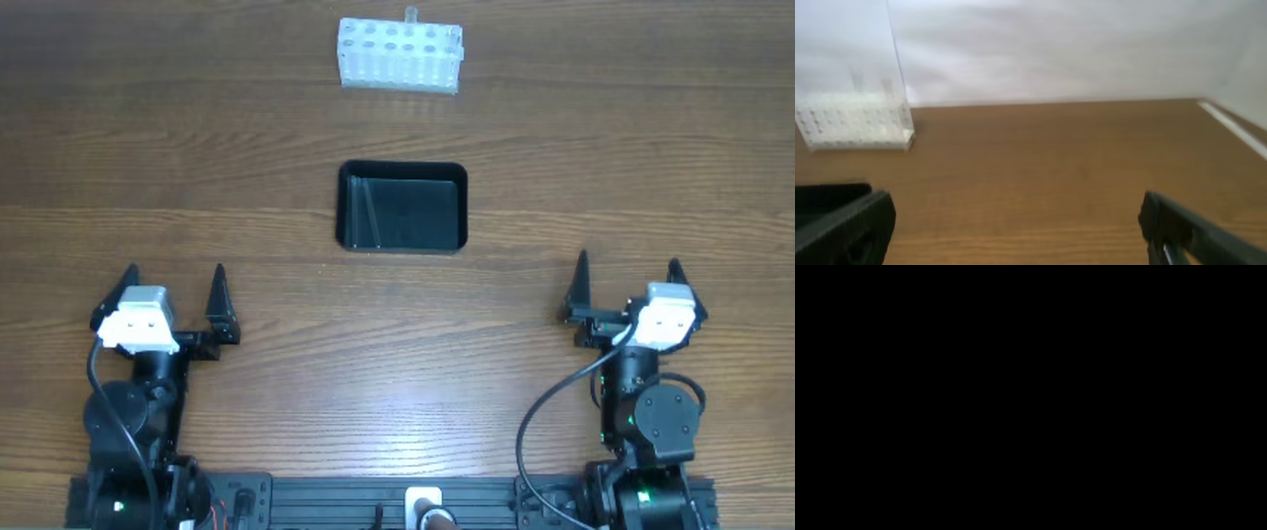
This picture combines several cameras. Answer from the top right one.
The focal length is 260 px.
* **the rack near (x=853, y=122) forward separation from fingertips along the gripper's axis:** 279 millimetres.
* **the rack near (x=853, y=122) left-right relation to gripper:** Left.
